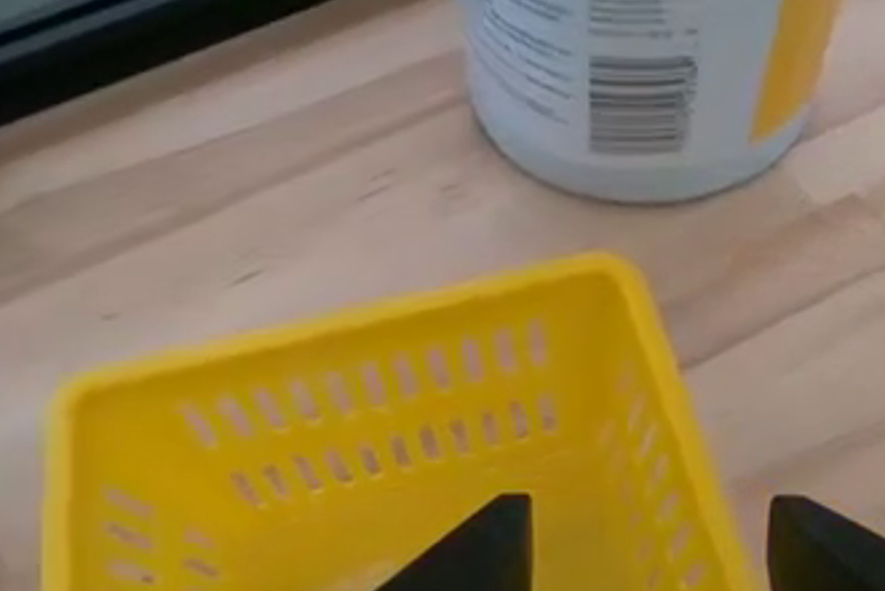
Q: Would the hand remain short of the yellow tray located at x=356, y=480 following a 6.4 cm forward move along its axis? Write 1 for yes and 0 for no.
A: 1
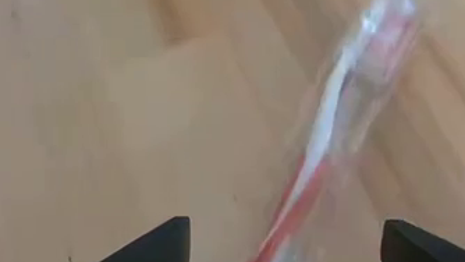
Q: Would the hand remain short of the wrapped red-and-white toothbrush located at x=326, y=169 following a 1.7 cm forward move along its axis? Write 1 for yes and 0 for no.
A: 1
